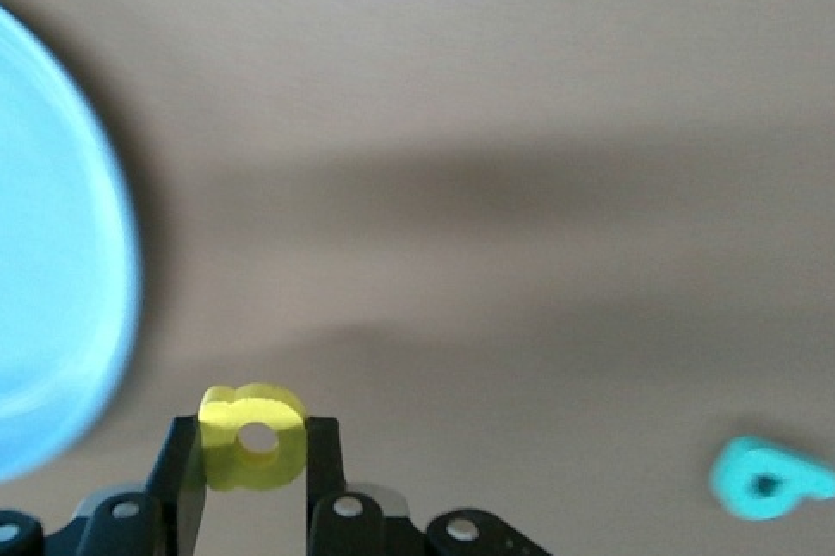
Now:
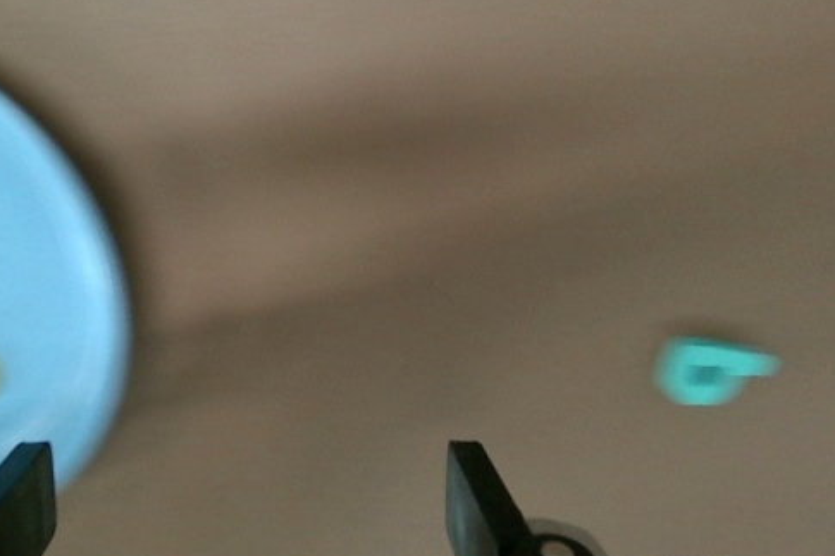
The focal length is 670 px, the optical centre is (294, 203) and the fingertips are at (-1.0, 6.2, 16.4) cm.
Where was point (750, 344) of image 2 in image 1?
[819, 459]
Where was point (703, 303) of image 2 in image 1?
[775, 404]
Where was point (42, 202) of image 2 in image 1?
[80, 174]
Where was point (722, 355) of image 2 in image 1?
[786, 466]
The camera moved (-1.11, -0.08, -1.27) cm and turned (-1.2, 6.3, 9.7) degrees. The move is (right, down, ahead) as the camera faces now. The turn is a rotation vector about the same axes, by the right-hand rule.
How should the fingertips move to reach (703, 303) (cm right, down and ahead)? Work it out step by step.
In image 1: (775, 404)
Lens distortion: small, but the shift is too small to rely on once the turn is undone
Depth ≈ 25.0 cm
Right of the camera ≈ 15.4 cm
Down from the camera ≈ 3.8 cm
From the fingertips = (right, down, depth) − fingertips = (15.4, 3.8, 25.0) − (-1.0, 6.2, 16.4) = (16.4, -2.4, 8.6) cm
Between the fingers? no
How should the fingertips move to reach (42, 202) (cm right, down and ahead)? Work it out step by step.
In image 1: (80, 174)
Lens distortion: small
With the camera's turn undone = (80, 174) rotated by (1.2, -6.3, -9.7) degrees = (-7, 203)
Parallax in x = -7 − 42 = -49 px
Pixels from centre = -7 − 294 = -301 px
Depth = (focal length × move right − pixels from centre × move ahead) ÷ parallax = (670 × (-1.11) − (-301) × (-1.27)) ÷ (-49) = (-743.7 − 382.27) ÷ (-49) = -1125.97 ÷ (-49) = 23.0 cm
Right of the camera = (x − centre x) × depth ÷ focal length = (42 − 294) × 23.0 ÷ 670 = -8.7 cm
Down from the camera = (y − centre y) × depth ÷ focal length = (202 − 203) × 23.0 ÷ 670 = 0.0 cm
From the fingertips = (right, down, depth) − fingertips = (-8.7, 0.0, 23.0) − (-1.0, 6.2, 16.4) = (-7.7, -6.2, 6.6) cm
Between the fingers? no
